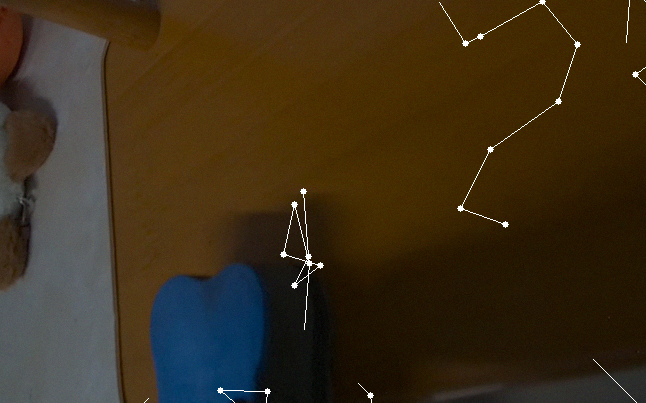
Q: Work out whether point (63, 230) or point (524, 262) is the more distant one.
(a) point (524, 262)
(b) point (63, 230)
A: b
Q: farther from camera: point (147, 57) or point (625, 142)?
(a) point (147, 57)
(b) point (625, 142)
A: a
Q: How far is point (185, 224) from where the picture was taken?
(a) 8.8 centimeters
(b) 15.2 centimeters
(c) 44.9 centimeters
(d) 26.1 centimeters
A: b
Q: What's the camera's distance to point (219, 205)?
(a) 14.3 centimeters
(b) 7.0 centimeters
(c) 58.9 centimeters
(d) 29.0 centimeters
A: a
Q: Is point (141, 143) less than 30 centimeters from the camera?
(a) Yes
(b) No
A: a
